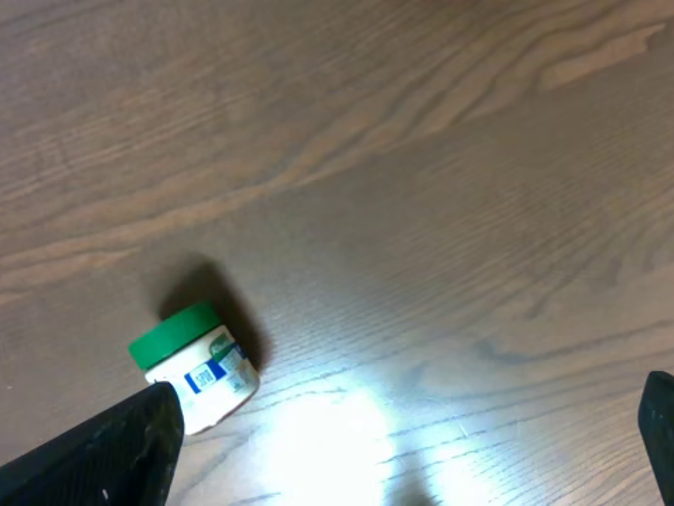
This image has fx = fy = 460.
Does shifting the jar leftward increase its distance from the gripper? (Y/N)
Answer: Y.
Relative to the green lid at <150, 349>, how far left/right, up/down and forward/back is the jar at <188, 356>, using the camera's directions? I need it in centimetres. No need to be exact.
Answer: 3 cm right, then 0 cm down, then 0 cm back.
